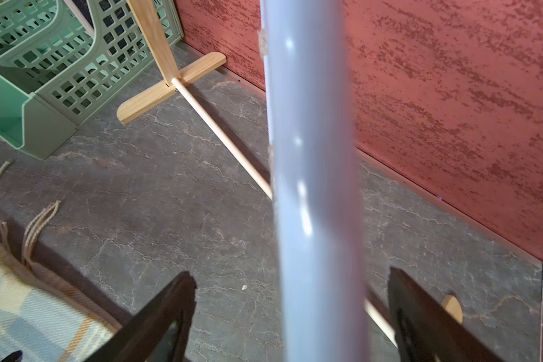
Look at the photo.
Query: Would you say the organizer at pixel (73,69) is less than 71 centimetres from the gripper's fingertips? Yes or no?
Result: yes
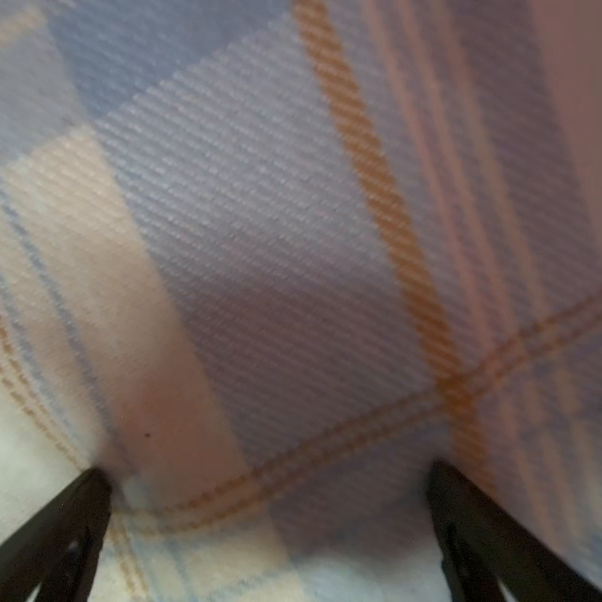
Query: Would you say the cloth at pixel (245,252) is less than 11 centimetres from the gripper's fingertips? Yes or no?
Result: yes
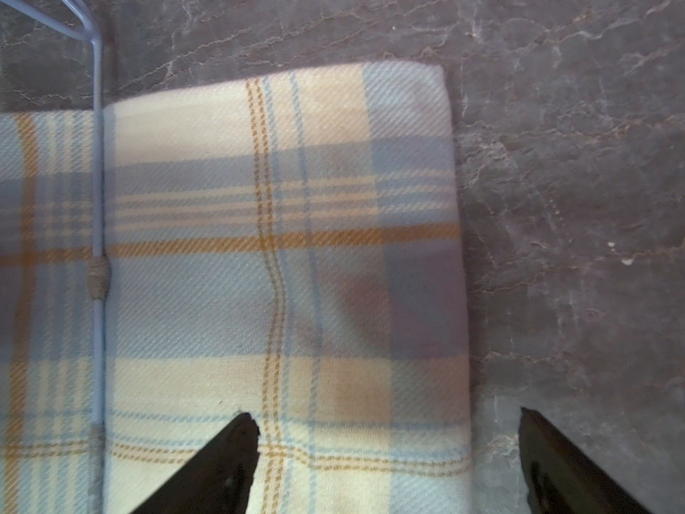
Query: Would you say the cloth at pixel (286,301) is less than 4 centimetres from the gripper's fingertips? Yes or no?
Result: no
